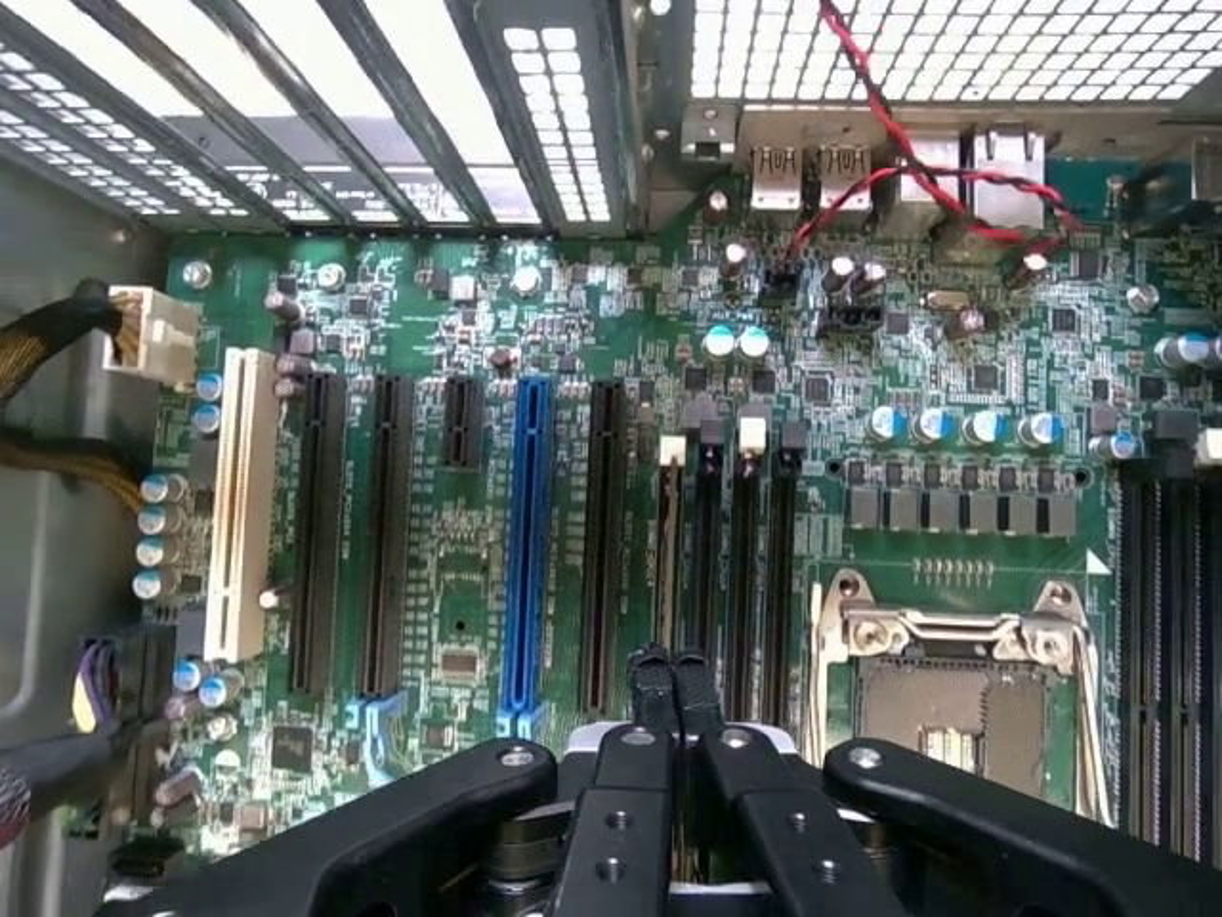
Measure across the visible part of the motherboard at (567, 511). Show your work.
Actual size ~ 27.1 cm
Endpoints: (141, 528), (1120, 491)
Size in the image = sqrt((1120 - 141)**2 + (528 - 491)**2) = 980 px
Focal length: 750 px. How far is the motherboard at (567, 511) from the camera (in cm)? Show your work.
Distance from the camera = focal length * actual size / size in the image = 750 * 27.1 / 980 = 20.7 cm
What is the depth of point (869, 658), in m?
0.199
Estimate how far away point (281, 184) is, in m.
0.193
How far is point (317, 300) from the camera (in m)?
0.221
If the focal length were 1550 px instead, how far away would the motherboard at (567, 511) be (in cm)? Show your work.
Distance from the camera = focal length * actual size / size in the image = 1550 * 27.1 / 980 = 42.9 cm
